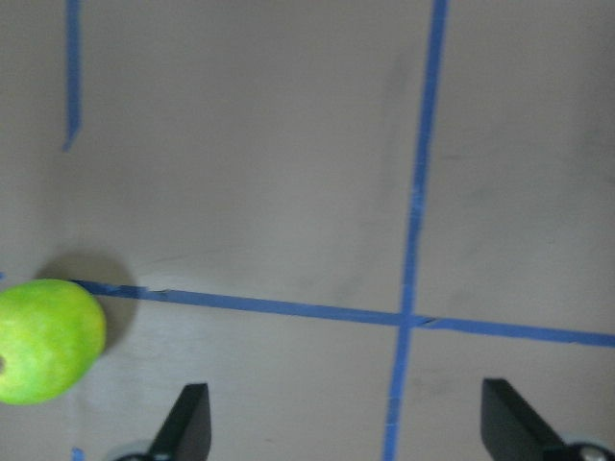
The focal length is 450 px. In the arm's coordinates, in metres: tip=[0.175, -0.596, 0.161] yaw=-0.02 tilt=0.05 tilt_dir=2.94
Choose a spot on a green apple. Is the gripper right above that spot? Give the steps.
Green apple: pixel (52, 321)
Where the gripper would land: (337, 287)
Error right in the image ~ -0.179 m
Error up in the image ~ -0.009 m
Image right, in the arm's axes = (cos(yaw), sin(yaw)) = (cos(-0.02), sin(-0.02)) = (1.000, -0.020)
Image up, in the arm's axes = (-sin(yaw), cos(yaw)) = (0.020, 1.000)
Move = error right * image right + error up * image up = -0.179 * (1.000, -0.020) + (-0.009) * (0.020, 1.000) = (-0.179, -0.005) m
New position = tip + move = (0.175, -0.596) + (-0.179, -0.005) = (-0.004, -0.601) m
Distance to move = sqrt((-0.179)**2 + (-0.005)**2) = 0.179 m
Lined up (within 0.02 m)? 0.179 >= 0.02, so no
